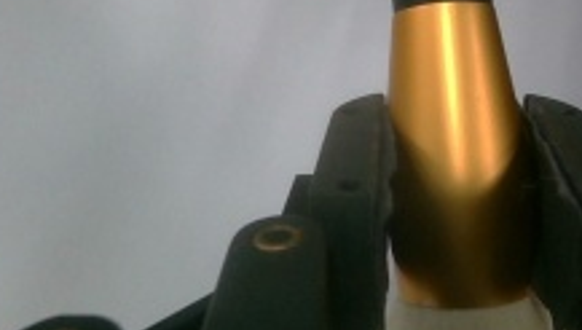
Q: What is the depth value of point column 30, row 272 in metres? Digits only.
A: 0.193
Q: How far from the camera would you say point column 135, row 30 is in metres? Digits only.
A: 0.221
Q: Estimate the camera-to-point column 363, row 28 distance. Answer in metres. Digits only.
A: 0.226
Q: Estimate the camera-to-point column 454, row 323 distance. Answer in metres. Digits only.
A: 0.075
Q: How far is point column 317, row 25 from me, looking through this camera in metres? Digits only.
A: 0.225
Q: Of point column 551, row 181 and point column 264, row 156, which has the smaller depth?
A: point column 551, row 181
